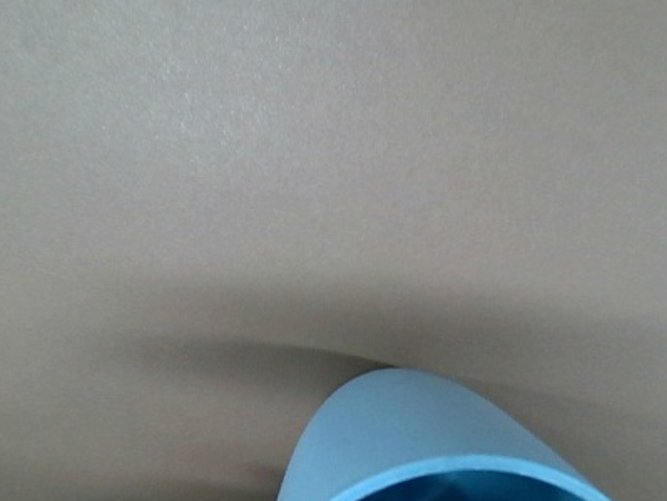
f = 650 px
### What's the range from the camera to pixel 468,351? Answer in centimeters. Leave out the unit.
21.1

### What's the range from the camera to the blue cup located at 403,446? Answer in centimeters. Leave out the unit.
12.5

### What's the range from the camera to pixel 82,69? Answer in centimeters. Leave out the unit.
19.9

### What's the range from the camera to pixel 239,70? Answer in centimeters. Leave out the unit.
20.1

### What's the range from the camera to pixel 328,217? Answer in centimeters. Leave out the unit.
20.6

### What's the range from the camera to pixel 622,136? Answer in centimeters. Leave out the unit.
20.6

